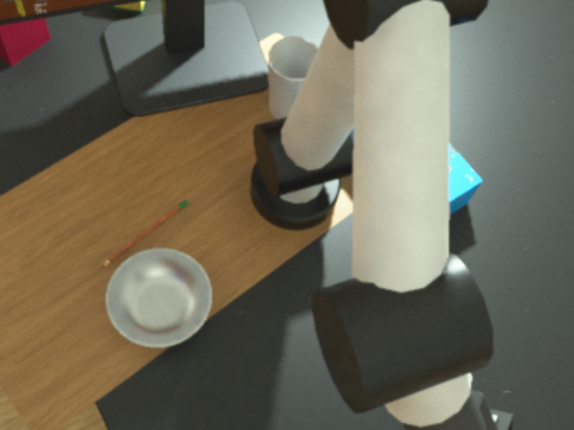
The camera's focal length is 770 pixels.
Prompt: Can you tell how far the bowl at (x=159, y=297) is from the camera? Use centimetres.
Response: Around 95.9 centimeters

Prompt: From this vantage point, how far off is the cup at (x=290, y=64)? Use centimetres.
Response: Around 106.4 centimeters

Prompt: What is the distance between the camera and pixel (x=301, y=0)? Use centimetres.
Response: Around 120.0 centimeters

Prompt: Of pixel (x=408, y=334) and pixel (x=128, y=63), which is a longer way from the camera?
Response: Pixel (x=128, y=63)

